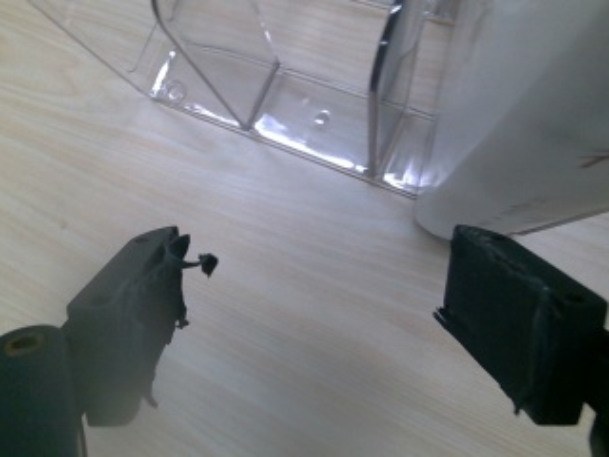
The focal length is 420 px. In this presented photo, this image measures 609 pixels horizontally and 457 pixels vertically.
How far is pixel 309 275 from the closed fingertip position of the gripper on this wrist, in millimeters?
125

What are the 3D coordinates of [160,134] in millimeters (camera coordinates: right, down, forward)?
(-94, -61, 264)

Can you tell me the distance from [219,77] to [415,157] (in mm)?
132

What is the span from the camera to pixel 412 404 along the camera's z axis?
0.717ft

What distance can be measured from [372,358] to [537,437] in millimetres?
85

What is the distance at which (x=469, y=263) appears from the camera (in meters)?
0.093

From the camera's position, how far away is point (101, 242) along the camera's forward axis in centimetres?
26.3

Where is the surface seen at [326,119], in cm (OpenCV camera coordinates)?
(1.2, -6.4, 24.5)

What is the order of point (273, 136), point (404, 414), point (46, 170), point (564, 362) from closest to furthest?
point (564, 362)
point (404, 414)
point (273, 136)
point (46, 170)

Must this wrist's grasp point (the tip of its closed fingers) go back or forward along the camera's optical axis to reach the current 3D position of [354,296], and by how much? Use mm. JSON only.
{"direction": "forward", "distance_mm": 117}

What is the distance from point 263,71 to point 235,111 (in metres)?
0.030

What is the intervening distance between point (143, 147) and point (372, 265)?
16.4 cm

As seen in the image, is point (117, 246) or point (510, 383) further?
point (117, 246)

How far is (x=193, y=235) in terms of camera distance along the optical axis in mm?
252

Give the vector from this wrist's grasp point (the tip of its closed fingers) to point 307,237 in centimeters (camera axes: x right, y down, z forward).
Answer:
(-0.1, -0.1, 12.6)

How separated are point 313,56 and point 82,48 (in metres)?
0.168

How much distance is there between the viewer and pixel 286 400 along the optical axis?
23.0cm

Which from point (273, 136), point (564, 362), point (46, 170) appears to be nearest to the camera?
point (564, 362)

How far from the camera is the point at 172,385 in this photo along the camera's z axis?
0.243 meters

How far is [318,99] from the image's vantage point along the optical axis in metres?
0.247

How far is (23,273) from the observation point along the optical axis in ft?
0.892

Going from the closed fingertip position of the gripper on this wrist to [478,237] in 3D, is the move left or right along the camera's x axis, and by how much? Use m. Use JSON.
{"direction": "right", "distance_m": 0.036}

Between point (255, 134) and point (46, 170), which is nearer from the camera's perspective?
point (255, 134)

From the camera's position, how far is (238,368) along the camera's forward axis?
0.778ft

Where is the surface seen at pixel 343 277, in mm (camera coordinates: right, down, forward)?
(21, 27, 233)

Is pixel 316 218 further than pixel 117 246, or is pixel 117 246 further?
pixel 117 246

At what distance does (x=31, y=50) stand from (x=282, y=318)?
10.67 inches
